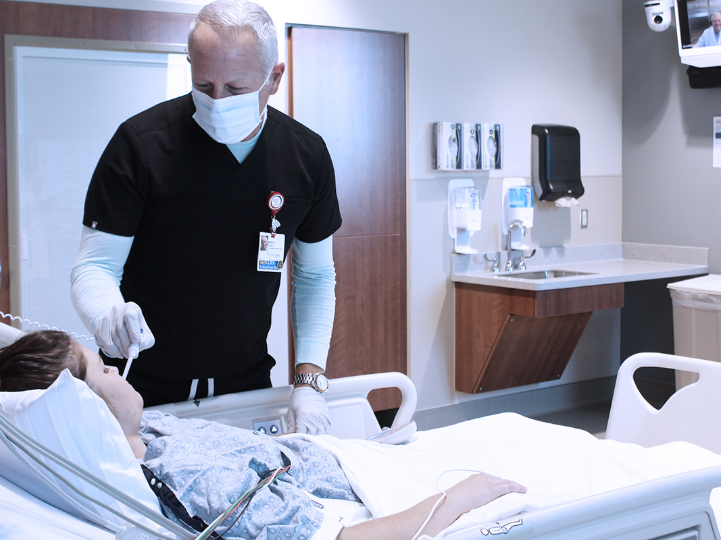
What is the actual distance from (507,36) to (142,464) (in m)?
3.53

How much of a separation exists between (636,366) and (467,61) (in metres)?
2.35

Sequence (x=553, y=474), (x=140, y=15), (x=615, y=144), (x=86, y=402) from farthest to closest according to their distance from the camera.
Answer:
(x=615, y=144) → (x=140, y=15) → (x=553, y=474) → (x=86, y=402)

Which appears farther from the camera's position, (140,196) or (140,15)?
(140,15)

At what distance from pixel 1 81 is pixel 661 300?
12.3 feet

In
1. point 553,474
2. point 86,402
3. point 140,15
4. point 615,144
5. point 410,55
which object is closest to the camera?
point 86,402

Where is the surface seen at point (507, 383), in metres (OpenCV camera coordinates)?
(0.82, 0.63, 4.18)

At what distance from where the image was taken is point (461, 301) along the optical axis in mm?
4066

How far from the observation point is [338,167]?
3.68m

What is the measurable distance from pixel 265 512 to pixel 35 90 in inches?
93.8

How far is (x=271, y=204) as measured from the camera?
172 cm

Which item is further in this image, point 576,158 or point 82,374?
point 576,158

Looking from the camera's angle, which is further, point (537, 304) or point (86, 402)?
point (537, 304)

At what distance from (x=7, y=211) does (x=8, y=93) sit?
462mm

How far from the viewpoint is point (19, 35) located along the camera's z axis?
294cm

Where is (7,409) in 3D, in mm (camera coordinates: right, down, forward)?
(-538, 213, 1145)

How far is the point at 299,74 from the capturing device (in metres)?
3.54

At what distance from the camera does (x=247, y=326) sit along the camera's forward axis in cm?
179

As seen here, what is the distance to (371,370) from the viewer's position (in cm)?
385

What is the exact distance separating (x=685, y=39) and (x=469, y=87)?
118cm

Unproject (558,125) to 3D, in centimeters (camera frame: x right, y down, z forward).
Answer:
(115, -84, 439)

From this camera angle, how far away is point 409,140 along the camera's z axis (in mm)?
3878

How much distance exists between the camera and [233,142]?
5.50 ft
